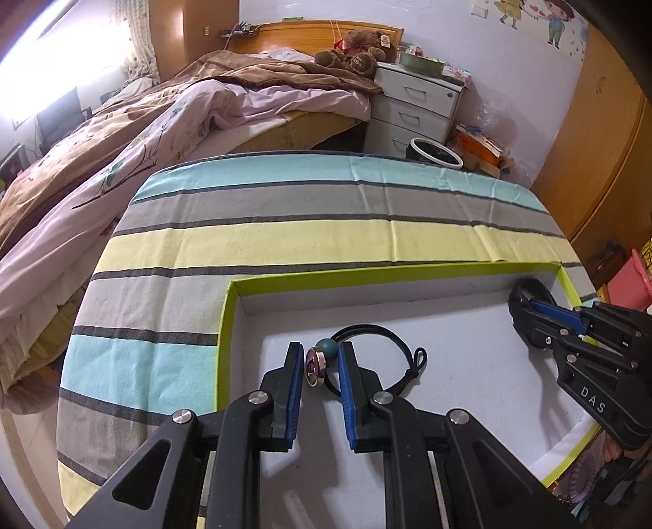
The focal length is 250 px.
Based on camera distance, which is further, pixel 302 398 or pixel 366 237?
pixel 366 237

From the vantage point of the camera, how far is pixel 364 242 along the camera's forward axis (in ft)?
0.623

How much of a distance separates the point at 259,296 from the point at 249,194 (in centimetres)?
12.6

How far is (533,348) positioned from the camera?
143 millimetres

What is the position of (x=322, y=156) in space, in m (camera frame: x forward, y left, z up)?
(0.256, 0.001, 0.145)

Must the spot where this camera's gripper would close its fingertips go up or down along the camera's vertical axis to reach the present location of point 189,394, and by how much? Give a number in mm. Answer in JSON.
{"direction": "down", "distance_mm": 26}

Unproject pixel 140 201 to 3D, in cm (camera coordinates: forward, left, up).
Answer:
(20.7, 19.8, 9.1)

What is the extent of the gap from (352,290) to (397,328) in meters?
0.038

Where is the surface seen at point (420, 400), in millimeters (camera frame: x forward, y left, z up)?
(123, -55, -65)

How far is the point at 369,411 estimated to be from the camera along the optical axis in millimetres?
73

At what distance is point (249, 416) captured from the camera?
0.217ft

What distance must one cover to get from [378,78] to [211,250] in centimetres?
117.7

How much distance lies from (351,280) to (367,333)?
0.110 ft

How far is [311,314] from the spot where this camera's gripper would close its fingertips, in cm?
2.5

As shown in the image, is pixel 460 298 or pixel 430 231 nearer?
pixel 460 298

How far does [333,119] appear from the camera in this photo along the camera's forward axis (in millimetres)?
841

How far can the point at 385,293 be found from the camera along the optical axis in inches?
5.81

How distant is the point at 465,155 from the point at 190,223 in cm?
139.4

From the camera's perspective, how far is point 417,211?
21.9 cm

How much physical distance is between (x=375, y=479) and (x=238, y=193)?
24.3 cm

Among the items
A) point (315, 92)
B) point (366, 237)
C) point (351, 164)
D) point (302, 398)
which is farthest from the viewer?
point (315, 92)

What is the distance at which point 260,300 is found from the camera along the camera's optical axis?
5.36 inches

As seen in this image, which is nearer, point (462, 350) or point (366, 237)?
point (462, 350)

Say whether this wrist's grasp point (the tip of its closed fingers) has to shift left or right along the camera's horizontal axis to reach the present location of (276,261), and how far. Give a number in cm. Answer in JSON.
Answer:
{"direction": "left", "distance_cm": 3.2}

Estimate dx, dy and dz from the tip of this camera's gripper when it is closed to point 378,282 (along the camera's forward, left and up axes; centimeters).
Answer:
(1.1, -3.2, 3.6)

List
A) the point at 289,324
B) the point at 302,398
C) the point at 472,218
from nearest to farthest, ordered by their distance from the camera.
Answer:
the point at 302,398, the point at 289,324, the point at 472,218

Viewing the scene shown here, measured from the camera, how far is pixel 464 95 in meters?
0.937
